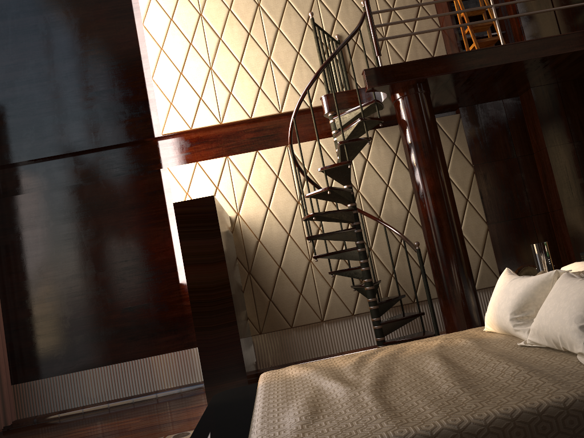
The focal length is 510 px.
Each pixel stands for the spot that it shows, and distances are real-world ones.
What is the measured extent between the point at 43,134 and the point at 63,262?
129 centimetres

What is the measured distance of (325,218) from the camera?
4.31m

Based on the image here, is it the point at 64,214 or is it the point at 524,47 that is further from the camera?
the point at 64,214

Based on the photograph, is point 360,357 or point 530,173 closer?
point 360,357

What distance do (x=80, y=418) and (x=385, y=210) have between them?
3.38m

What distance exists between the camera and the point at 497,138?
5.12 meters

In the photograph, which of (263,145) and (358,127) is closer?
(358,127)

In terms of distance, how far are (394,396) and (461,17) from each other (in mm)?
4248

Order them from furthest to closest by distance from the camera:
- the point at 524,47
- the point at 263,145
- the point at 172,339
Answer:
the point at 263,145, the point at 172,339, the point at 524,47

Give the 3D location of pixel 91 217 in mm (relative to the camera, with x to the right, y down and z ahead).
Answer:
(-1955, -19, 4932)

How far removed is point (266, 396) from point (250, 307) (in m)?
2.75

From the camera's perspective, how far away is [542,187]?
5.07m

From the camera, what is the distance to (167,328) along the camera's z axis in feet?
15.8

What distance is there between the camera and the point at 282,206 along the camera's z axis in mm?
4971

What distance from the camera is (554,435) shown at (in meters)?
1.34

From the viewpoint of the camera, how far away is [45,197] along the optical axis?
4.94 metres

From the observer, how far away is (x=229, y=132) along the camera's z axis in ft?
16.9

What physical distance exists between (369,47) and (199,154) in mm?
2059

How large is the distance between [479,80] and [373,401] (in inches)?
139

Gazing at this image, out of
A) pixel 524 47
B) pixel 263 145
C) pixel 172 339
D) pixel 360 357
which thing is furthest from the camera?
pixel 263 145

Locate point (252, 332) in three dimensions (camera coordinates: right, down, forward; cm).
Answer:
(-38, 108, 481)

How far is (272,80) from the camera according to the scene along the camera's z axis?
513cm

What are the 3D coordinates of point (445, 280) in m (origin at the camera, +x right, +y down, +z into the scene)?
(1.22, 0.49, 4.03)
